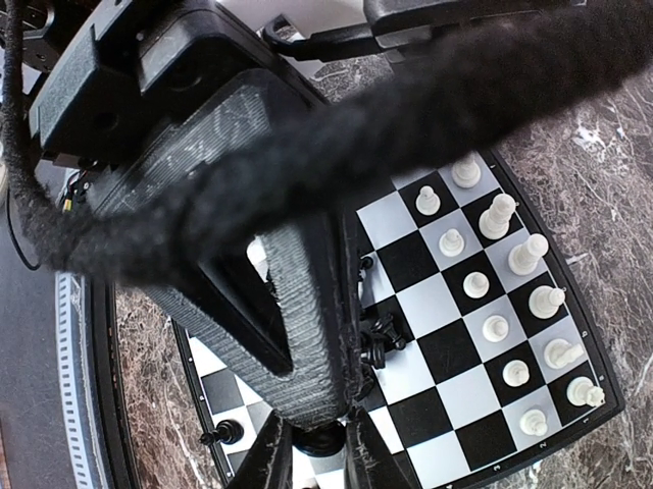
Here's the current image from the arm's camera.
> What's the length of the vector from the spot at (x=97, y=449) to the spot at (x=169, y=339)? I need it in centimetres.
About 17 cm.
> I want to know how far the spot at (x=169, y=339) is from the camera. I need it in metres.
Roughly 0.28 m from the viewpoint.
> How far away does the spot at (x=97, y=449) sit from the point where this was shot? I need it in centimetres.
28 cm from the camera.
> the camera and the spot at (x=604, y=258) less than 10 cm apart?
No
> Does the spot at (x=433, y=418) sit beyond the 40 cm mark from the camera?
No
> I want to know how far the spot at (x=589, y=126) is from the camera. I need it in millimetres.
Looks like 209 mm.
